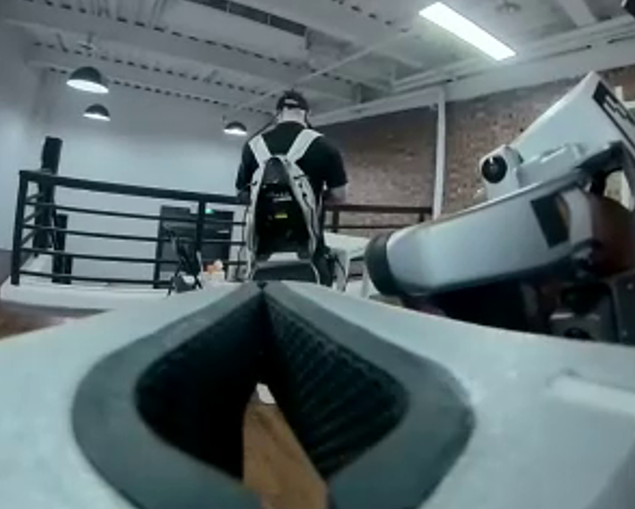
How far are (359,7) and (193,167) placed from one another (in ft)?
10.836

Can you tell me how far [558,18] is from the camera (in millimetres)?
2449

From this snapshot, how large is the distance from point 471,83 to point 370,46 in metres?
1.500

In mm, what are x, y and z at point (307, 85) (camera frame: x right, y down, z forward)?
(-86, -2284, 4055)

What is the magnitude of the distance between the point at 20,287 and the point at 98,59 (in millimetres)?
3495

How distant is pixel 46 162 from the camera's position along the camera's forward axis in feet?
8.297

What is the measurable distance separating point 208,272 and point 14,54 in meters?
4.248

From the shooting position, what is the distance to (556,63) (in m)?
2.772

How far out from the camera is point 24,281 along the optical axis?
2031 mm

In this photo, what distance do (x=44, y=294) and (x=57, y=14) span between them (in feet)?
10.870

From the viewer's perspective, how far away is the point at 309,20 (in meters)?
2.504

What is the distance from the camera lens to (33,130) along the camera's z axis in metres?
3.478

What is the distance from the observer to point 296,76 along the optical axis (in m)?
4.106

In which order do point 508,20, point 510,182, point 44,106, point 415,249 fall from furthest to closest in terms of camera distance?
1. point 44,106
2. point 508,20
3. point 510,182
4. point 415,249

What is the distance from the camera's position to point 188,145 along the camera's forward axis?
4.476m

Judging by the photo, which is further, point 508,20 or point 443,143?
point 443,143

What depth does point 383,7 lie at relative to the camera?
2.652 metres

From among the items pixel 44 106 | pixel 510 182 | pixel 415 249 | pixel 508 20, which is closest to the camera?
pixel 415 249

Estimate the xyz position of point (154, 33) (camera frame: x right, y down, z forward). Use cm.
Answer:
(-205.5, -266.6, 309.5)

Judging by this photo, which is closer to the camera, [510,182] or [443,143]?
[510,182]

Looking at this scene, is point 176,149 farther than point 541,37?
Yes

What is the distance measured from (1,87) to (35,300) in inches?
126.21

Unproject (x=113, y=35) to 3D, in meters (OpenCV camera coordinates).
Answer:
(-2.506, -2.511, 2.848)
